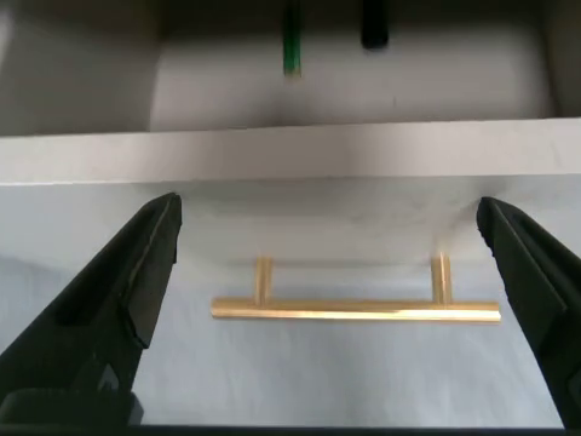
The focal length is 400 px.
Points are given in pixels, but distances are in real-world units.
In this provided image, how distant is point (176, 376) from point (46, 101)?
188 millimetres

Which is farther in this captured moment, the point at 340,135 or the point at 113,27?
the point at 113,27

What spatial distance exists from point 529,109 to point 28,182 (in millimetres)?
307

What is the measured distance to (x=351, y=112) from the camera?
31.1 cm

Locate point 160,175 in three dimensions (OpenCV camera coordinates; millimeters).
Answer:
(-40, -13, 124)

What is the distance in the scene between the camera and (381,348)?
26.0cm

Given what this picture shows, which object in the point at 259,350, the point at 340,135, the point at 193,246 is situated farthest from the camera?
the point at 259,350

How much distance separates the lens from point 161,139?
0.417 feet

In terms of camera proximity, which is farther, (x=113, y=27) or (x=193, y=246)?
(x=113, y=27)

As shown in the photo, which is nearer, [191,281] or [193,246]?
[193,246]

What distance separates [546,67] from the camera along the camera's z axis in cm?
28.3

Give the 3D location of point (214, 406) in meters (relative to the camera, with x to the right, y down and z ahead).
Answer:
(-0.050, 0.125, 0.263)

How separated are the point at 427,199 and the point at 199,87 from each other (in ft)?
0.847

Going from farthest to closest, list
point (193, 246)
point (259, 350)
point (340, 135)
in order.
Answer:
point (259, 350)
point (193, 246)
point (340, 135)

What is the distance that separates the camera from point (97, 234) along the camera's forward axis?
0.176 m

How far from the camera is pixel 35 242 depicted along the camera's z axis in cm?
19.4

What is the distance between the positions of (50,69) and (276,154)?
0.558 ft

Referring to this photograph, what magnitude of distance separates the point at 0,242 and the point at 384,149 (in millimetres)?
191

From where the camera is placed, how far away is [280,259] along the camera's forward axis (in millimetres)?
205

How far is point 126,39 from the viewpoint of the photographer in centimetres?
29.4

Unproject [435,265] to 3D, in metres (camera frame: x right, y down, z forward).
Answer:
(0.069, 0.023, 0.187)

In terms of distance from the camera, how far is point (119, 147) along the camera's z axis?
129 mm

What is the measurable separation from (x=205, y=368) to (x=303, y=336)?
70mm
